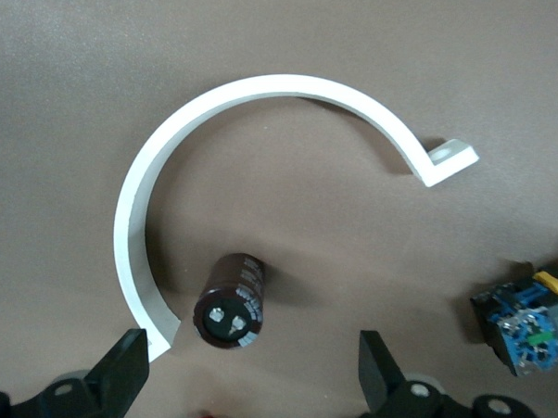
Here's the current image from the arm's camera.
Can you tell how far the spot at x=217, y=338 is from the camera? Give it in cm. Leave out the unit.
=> 15.2
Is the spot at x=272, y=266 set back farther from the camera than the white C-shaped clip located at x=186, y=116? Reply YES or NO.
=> YES.
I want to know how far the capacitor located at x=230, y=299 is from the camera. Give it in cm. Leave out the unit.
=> 14.8
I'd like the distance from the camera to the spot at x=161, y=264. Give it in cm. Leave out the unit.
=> 19.2
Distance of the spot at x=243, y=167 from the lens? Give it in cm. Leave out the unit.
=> 18.2
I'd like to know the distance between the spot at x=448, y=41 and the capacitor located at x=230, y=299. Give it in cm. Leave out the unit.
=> 15.6
